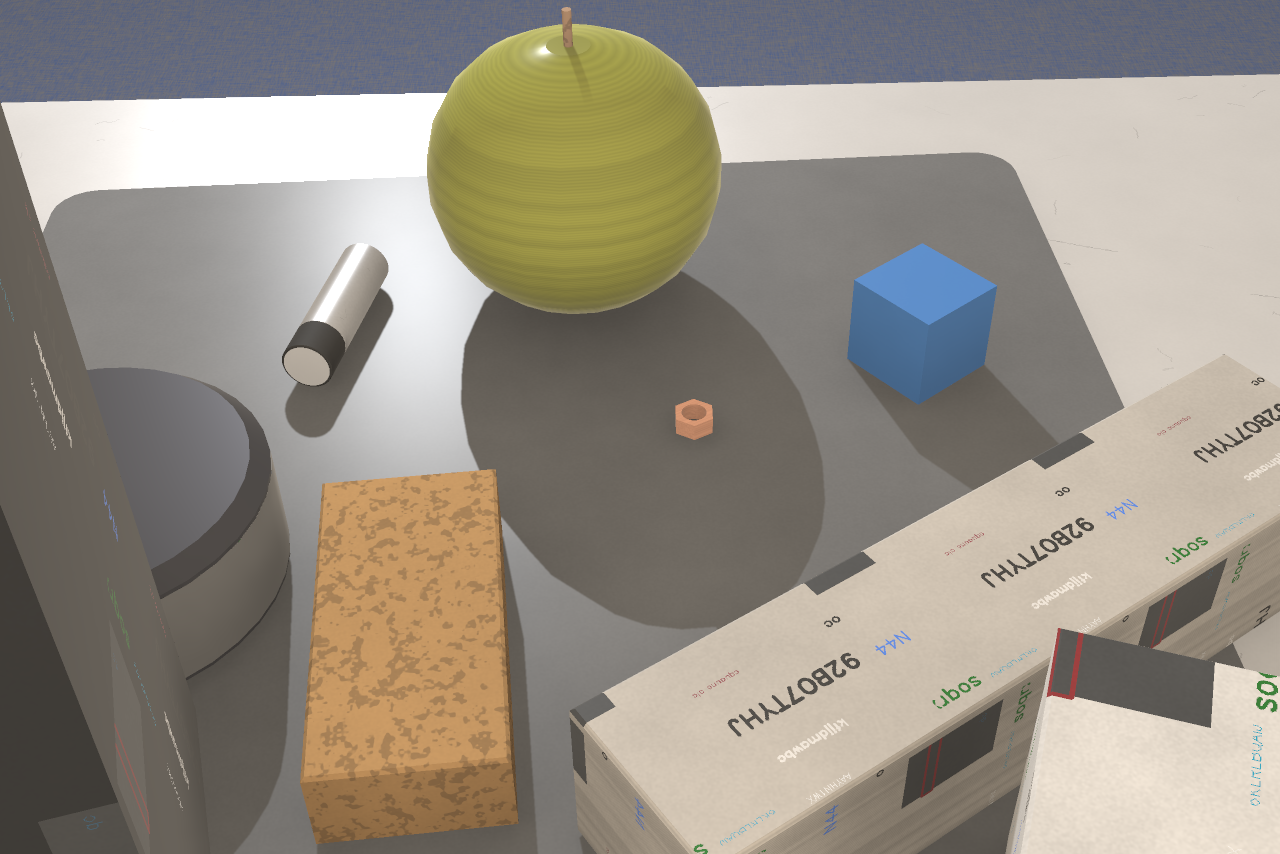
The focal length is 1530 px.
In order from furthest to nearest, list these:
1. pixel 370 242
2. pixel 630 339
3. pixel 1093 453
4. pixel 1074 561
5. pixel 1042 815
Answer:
pixel 370 242 → pixel 630 339 → pixel 1093 453 → pixel 1074 561 → pixel 1042 815

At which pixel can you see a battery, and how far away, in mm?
(335, 315), 423 mm

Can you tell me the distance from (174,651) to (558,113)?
0.165 metres

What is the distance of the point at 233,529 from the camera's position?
1.089 ft

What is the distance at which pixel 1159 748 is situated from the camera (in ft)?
0.807

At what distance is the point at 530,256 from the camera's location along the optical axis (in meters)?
0.403

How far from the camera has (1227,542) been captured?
314 mm

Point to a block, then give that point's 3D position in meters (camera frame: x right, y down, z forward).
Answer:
(920, 322), at (0.072, -0.027, 0.395)

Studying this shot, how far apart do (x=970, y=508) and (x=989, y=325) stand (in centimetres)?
10.4

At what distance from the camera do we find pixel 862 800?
10.87 inches

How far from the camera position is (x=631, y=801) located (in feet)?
0.904

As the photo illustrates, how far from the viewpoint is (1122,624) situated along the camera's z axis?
0.302 metres

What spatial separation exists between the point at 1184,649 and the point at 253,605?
0.204 meters

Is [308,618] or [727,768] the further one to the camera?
[308,618]

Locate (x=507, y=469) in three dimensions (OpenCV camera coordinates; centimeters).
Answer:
(-3.4, 1.1, 39.3)

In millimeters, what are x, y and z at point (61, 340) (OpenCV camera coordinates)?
(-94, -14, 250)

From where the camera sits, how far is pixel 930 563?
0.311m

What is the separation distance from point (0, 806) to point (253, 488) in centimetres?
13.9
